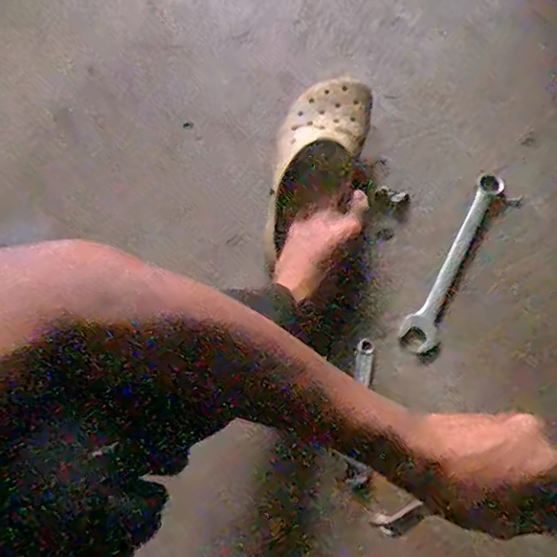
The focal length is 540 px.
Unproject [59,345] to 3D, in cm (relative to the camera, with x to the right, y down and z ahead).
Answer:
(-8.7, 2.7, 21.3)

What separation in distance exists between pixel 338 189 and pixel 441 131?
263 millimetres

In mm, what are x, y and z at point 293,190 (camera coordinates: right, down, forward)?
(17, -102, 626)

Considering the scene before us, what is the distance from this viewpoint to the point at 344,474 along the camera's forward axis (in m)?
0.30

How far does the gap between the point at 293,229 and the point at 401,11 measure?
0.47 meters

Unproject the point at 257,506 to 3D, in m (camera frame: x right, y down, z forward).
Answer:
(-0.011, 0.122, 0.288)

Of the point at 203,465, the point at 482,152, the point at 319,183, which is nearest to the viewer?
the point at 203,465

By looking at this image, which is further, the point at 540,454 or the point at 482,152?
the point at 482,152

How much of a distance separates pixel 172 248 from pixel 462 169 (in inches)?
16.81

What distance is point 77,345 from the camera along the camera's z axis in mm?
218

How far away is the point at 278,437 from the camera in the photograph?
287mm

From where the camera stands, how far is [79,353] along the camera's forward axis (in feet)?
0.72

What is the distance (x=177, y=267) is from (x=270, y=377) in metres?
0.38

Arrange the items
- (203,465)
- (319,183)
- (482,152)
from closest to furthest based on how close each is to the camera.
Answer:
(203,465) → (319,183) → (482,152)

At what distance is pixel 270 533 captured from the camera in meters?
0.29

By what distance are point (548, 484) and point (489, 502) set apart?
0.110 ft

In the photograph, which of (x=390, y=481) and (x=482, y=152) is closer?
(x=390, y=481)

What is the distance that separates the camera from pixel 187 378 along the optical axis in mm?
257

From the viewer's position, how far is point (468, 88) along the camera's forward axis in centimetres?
81.1

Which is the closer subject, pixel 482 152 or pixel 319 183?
pixel 319 183

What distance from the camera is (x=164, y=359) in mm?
245

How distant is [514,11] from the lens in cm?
80.0

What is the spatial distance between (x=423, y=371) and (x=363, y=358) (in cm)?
7.0
